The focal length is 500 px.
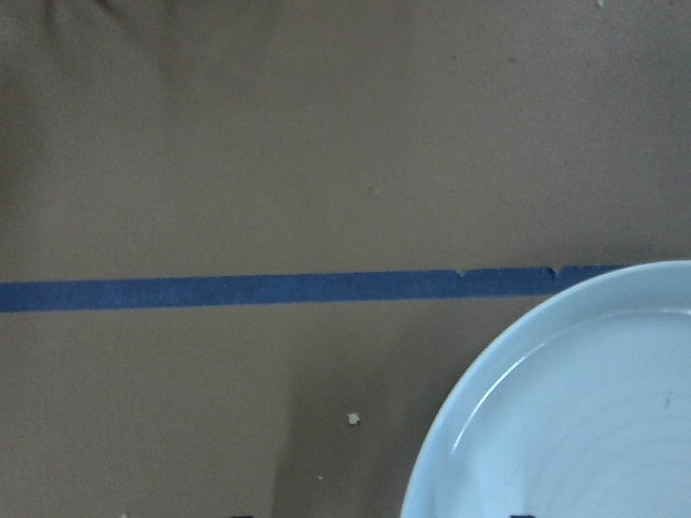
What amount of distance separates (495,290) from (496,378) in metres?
0.029

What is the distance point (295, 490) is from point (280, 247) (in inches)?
3.04

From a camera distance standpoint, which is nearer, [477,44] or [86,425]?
[86,425]

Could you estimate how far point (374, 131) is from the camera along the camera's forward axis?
17.5 centimetres

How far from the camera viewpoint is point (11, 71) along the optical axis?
6.82 inches

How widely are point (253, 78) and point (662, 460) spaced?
0.186m

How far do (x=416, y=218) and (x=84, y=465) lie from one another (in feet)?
0.432

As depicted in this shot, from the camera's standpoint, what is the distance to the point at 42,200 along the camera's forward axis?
167mm

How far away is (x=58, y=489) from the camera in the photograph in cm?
15.4

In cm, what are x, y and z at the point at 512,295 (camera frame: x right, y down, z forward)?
(5.6, 1.1, 16.8)

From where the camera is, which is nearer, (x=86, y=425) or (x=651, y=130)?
(x=86, y=425)

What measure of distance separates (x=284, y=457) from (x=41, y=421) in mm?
77

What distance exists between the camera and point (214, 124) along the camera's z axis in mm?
173

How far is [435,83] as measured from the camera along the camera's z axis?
0.586ft

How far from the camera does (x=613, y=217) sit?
0.174 meters

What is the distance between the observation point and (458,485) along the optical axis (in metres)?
0.156

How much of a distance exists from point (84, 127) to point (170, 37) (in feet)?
0.143

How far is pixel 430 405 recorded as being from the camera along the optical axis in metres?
0.162

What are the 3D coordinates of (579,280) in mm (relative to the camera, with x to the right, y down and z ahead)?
(79, 6, 170)

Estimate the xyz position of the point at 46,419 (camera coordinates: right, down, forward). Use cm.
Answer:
(-9.4, 4.9, 15.7)
